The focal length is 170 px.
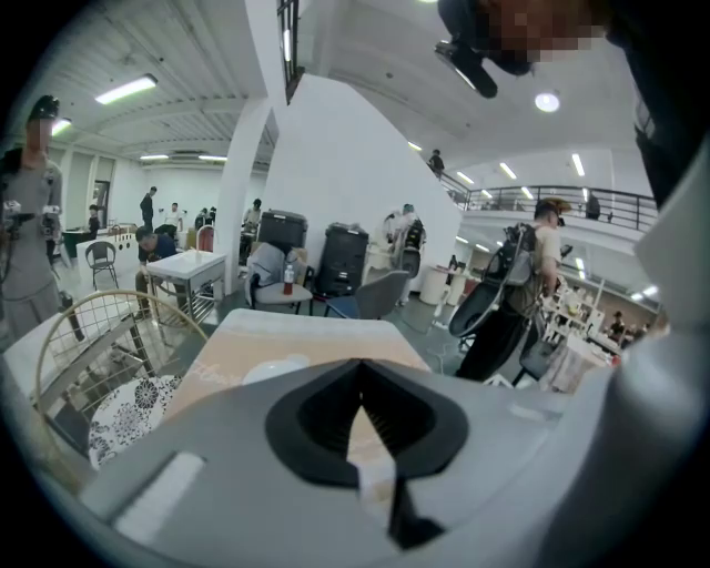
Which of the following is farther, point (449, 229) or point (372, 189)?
point (449, 229)

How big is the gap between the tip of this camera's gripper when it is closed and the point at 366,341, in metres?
0.461

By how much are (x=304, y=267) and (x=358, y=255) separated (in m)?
0.905

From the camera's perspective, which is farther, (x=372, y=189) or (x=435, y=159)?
(x=435, y=159)

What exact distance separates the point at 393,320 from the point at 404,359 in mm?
1828

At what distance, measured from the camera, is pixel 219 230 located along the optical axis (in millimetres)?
1459

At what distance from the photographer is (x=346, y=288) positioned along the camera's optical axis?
2233mm

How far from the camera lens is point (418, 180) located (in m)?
2.888

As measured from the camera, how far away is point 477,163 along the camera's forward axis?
192.21 inches

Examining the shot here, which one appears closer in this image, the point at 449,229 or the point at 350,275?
the point at 350,275

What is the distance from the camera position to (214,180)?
3.411 metres

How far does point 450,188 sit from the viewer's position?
5070 mm

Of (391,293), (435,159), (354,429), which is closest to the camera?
(354,429)

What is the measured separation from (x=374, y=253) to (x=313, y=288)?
3.577ft

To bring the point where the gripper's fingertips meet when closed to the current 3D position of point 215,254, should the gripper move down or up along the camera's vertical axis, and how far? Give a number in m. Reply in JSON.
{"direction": "up", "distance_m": 0.273}

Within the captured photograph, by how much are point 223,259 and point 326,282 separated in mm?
1242

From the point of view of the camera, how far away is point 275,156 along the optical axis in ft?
6.862

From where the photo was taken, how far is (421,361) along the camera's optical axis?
483 millimetres

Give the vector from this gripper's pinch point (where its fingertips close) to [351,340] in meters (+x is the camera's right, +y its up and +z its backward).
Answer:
(-0.024, -0.158, -0.413)

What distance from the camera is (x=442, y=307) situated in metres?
3.102

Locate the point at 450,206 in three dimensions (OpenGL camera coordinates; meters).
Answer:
(2.124, 1.539, -3.287)

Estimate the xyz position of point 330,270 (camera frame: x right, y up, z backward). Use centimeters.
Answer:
(-33.4, 6.9, -211.6)

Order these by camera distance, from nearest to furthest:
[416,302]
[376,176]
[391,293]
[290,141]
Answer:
[391,293] < [290,141] < [376,176] < [416,302]

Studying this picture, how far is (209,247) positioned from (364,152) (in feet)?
12.781

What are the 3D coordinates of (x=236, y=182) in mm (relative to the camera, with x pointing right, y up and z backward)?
(-1245, 973, -1388)

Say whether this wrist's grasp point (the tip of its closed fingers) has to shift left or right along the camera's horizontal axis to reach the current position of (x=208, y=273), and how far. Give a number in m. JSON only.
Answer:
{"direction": "left", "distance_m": 1.352}

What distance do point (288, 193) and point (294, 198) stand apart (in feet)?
0.362
